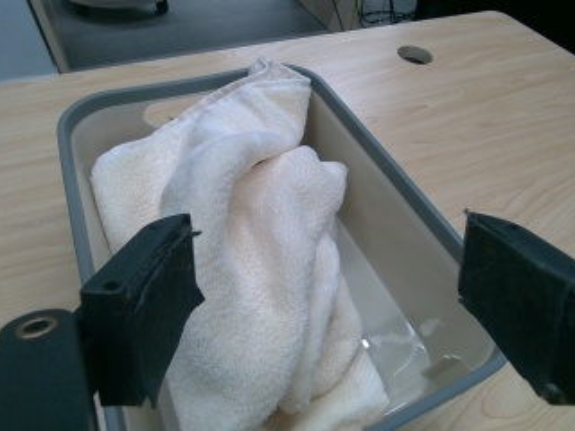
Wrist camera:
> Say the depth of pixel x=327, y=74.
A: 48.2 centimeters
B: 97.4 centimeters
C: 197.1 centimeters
A
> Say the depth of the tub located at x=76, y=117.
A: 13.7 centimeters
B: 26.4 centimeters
B
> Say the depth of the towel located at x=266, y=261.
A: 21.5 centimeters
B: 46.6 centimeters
A
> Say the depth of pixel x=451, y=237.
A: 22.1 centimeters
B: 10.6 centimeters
A
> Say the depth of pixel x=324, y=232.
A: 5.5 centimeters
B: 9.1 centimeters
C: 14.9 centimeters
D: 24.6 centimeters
D
